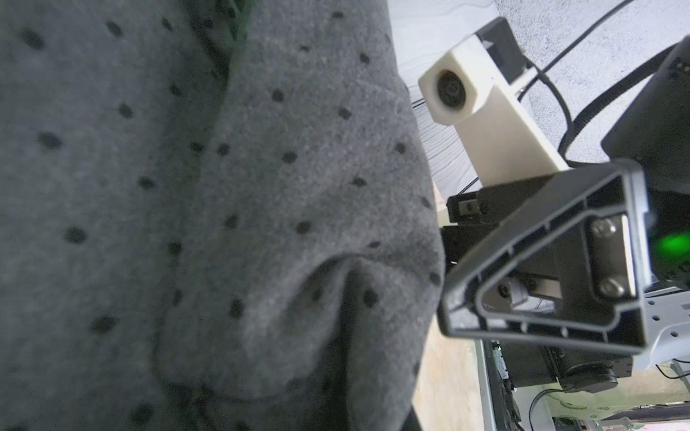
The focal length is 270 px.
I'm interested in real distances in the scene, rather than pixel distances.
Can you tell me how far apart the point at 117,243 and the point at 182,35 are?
6.8cm

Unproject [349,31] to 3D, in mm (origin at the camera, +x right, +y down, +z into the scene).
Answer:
(2, -54, 84)

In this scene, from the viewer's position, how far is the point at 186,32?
0.310 feet

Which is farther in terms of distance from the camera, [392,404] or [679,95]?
[679,95]

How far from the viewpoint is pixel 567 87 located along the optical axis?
0.471 metres

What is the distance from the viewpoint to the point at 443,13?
0.479 meters

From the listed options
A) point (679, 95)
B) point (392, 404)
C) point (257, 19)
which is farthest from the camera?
point (679, 95)

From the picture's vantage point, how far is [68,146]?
67 millimetres

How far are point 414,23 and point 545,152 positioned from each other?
46.9 cm

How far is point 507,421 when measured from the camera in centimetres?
28.7

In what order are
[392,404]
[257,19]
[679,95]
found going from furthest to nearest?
[679,95] → [257,19] → [392,404]

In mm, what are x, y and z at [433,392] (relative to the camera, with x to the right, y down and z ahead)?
(68, 127, 202)

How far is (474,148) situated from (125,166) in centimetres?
15.8

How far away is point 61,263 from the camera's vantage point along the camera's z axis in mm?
62

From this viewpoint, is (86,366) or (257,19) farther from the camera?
(257,19)

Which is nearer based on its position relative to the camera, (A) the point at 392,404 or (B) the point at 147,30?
(A) the point at 392,404

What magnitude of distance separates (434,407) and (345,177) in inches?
7.73

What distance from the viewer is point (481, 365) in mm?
324

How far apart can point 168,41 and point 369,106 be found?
0.069 meters

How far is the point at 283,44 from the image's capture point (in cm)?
8.2

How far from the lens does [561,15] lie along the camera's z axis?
43.9 cm

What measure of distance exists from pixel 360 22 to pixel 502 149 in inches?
4.02

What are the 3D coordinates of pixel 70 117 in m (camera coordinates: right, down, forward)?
(-0.066, -0.022, 0.069)
